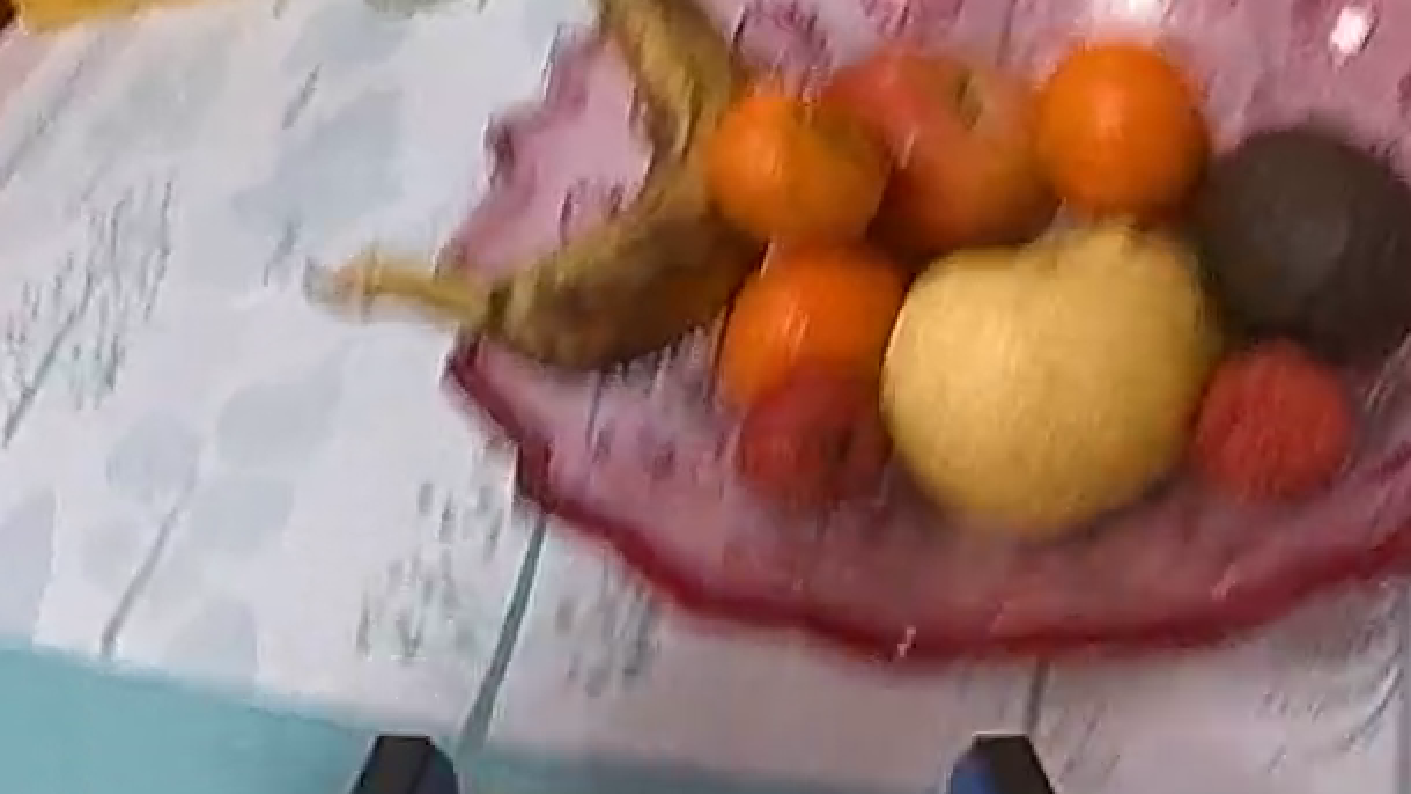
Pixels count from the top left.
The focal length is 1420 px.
In real life, the one that is shorter in length out of the yellow pear and the red fruit at pixel <1277, 424> is the red fruit.
Considering only the image's vertical axis, the way the fruit bowl at pixel <1303, 5> lies from the red fruit at pixel <1277, 424> is up.
Carrying the yellow pear to the fruit bowl at pixel <1303, 5> means a horizontal move to the right in the frame.
direction to move the red fruit at pixel <1277, 424> to reach the yellow pear, left or right: left
In image terms, the vertical direction the small orange at pixel <1125, 133> must move to reach the fruit bowl at pixel <1303, 5> is up.
To get the small orange at pixel <1125, 133> to the position of the yellow pear at pixel <1046, 371>, move it in camera terms 0.027 m to the left, 0.054 m down and 0.029 m back.
